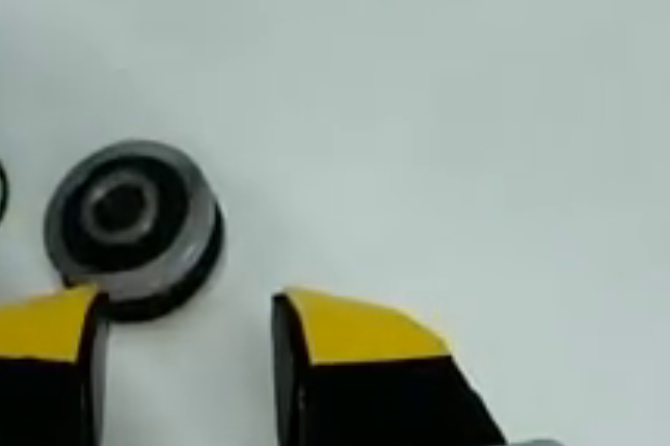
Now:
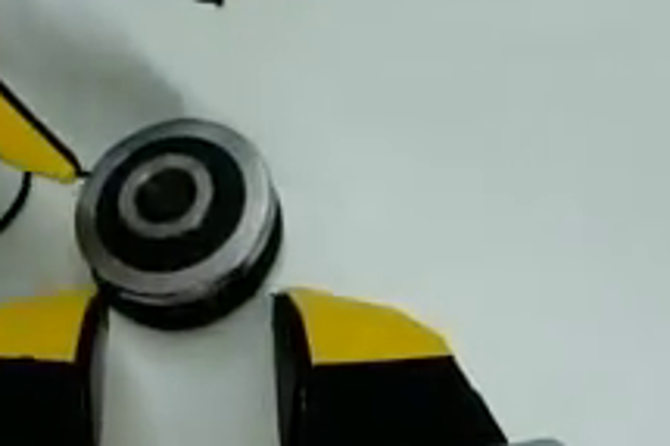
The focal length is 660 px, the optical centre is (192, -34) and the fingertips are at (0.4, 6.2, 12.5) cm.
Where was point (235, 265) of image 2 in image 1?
[181, 264]
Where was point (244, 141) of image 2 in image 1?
[190, 161]
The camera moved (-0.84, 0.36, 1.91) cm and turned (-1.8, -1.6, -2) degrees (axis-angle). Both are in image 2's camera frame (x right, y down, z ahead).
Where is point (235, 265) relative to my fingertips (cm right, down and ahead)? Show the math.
Same point in image 1: (181, 264)
Lens distortion: too large to triangulate
Depth ≈ 11.5 cm
Right of the camera ≈ 0.8 cm
Down from the camera ≈ 5.6 cm
From the fingertips = (right, down, depth) - fingertips = (0.8, 5.6, 11.5) - (0.4, 6.2, 12.5) = (0.4, -0.6, -1.0) cm
Between the fingers? yes
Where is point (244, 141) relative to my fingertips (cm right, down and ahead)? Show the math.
Same point in image 1: (190, 161)
Lens distortion: small
Without the rotation = (190, 161) rotated by (1.8, 1.6, 2) degrees = (202, 139)
Disparity in x = 202 - 244 = -42 px
Pixels from centre = 202 - 192 = 10 px
Depth = (focal length × move right - pixels from centre × move ahead) / disparity = (660 × (-0.84) - 10 × 1.91) / (-42) = (-554.4 - 19.1) / (-42) = -573.5 / (-42) = 13.7 cm
Right of the camera = (x - centre x) × depth / focal length = (244 - 192) × 13.7 / 660 = 1.1 cm
Down from the camera = (y - centre y) × depth / focal length = (141 - (-34)) × 13.7 / 660 = 3.6 cm
From the fingertips = (right, down, depth) - fingertips = (1.1, 3.6, 13.7) - (0.4, 6.2, 12.5) = (0.7, -2.6, 1.2) cm
Between the fingers? no
